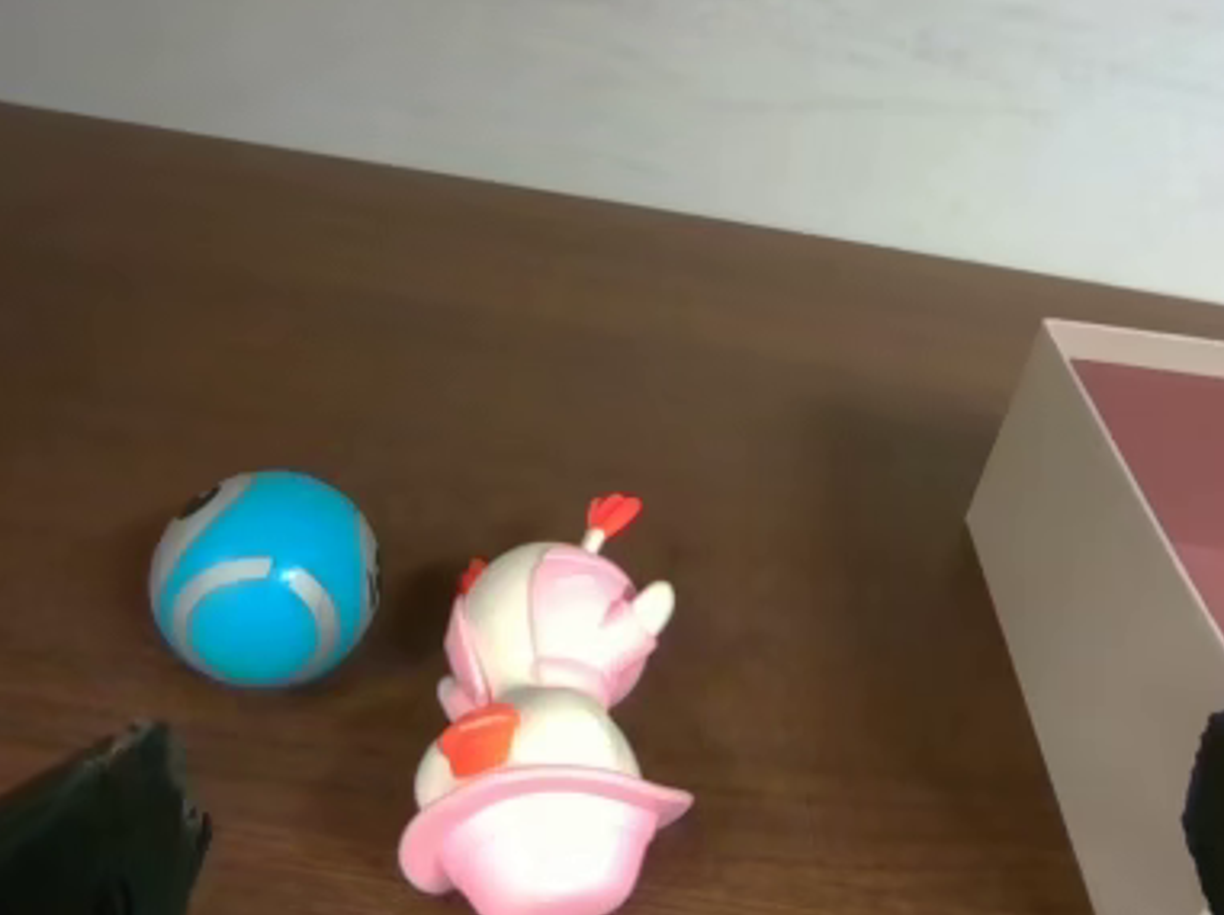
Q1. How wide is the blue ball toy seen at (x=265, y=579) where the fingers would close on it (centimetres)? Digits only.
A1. 5.6

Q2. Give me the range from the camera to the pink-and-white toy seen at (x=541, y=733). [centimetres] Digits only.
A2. 23.8

